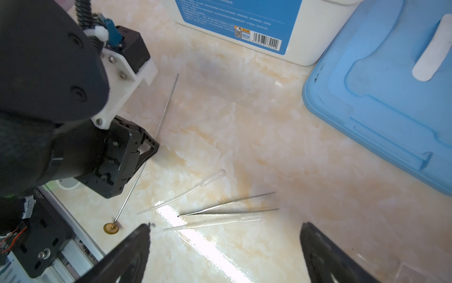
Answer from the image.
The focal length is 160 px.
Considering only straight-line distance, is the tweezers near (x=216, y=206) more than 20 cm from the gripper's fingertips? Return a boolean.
false
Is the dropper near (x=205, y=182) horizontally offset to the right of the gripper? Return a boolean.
false
